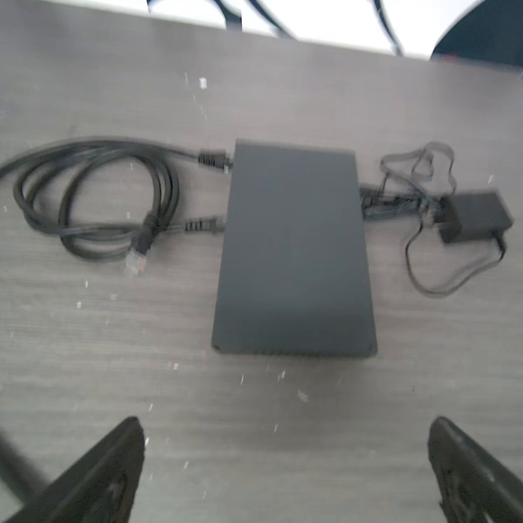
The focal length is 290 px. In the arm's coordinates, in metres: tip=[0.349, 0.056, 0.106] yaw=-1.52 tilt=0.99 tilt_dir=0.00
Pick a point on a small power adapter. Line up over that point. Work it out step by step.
Small power adapter: pixel (473, 217)
Where the gripper would land: (275, 436)
Offset right in the picture ≈ 0.157 m
Offset up in the picture ≈ 0.143 m
Picture right, in the arm's axes = (cos(yaw), sin(yaw)) = (cos(-1.52), sin(-1.52)) = (0.051, -0.999)
Picture up, in the arm's axes = (-sin(yaw), cos(yaw)) = (0.999, 0.051)
Move = offset right · picture right + offset up · picture up = 0.157 · (0.051, -0.999) + 0.143 · (0.999, 0.051) = (0.151, -0.150) m
Target = tip + move = (0.349, 0.056) + (0.151, -0.150) = (0.500, -0.094) m
Length of the move = √(0.151² + (-0.150)²) = 0.213 m
Lined up already (within 0.02 m)? 0.213 ≥ 0.02, so no
